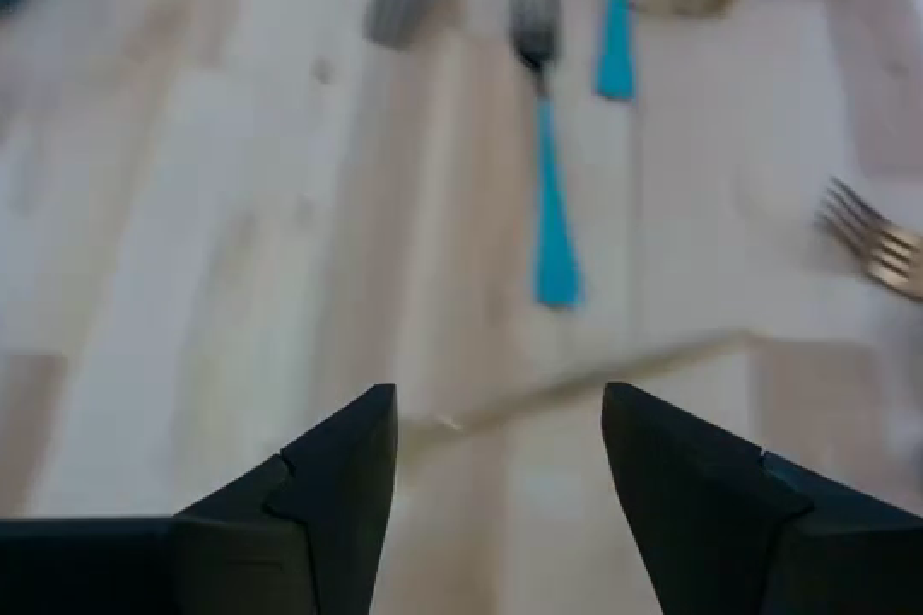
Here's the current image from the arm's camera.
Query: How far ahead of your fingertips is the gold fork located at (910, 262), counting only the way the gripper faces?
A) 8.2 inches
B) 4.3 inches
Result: B
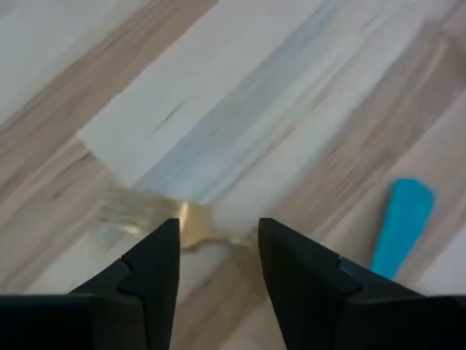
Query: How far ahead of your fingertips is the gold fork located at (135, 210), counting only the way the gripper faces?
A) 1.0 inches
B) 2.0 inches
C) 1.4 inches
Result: B
